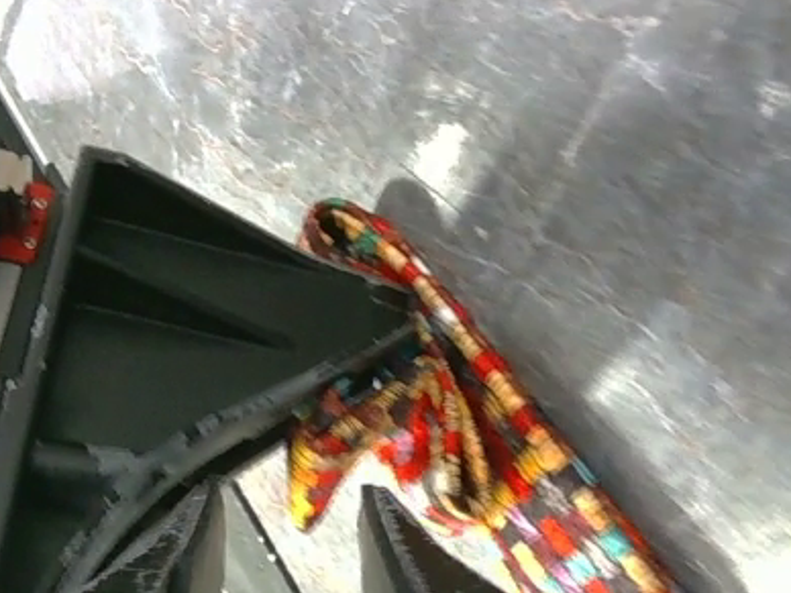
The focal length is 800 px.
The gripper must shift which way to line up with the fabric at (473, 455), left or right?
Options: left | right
right
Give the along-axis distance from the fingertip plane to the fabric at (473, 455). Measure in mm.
20 mm
